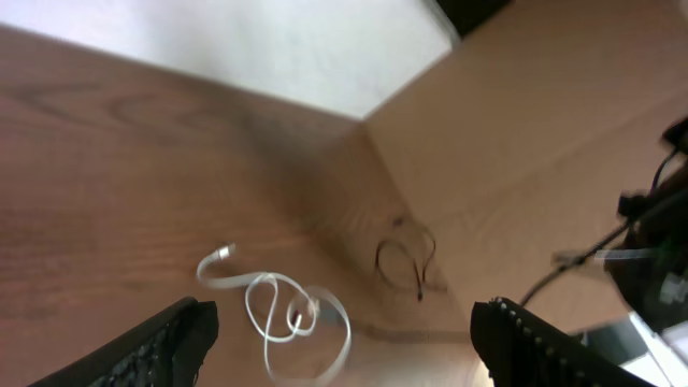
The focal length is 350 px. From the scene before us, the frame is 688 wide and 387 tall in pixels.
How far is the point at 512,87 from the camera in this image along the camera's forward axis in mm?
922

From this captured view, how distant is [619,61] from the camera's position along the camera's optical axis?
31.29 inches

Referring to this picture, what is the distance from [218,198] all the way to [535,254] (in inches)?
32.39

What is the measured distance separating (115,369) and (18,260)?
361mm

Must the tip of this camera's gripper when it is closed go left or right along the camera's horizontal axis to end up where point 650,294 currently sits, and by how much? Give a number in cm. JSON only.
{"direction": "right", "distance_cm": 26.8}

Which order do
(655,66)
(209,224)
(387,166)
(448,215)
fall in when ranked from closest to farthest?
1. (209,224)
2. (655,66)
3. (448,215)
4. (387,166)

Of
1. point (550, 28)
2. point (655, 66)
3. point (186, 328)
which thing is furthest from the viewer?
point (550, 28)

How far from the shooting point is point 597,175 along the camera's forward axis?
0.844m

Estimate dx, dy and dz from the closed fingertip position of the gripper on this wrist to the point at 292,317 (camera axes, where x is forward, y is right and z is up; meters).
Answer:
(0.428, -0.080, -0.152)

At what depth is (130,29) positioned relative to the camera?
48.1cm

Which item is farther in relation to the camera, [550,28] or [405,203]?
[405,203]

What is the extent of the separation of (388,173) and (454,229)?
0.264 metres

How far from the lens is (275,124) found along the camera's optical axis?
0.750 meters

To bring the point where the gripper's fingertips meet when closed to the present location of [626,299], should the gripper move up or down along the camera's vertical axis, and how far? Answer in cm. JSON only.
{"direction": "down", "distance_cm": 6.3}

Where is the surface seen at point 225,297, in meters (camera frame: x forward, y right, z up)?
(0.454, -0.159, -0.135)

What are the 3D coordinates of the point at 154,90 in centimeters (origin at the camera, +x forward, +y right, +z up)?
(53.5, -29.7, 15.9)

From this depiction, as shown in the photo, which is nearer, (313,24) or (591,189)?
(313,24)

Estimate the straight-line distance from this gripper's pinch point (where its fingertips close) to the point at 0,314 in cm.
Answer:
35.1

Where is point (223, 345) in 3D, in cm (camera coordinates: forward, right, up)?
(42.0, -15.0, -18.3)

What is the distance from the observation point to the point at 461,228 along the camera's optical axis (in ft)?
3.377

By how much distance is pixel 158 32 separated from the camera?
0.507 m

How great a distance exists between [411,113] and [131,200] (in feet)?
2.770

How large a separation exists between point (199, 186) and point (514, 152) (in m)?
0.799

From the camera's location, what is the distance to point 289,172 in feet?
2.314

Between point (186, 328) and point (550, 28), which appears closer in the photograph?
point (186, 328)

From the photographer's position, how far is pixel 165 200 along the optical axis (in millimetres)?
457

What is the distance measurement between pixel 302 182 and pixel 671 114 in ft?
2.695
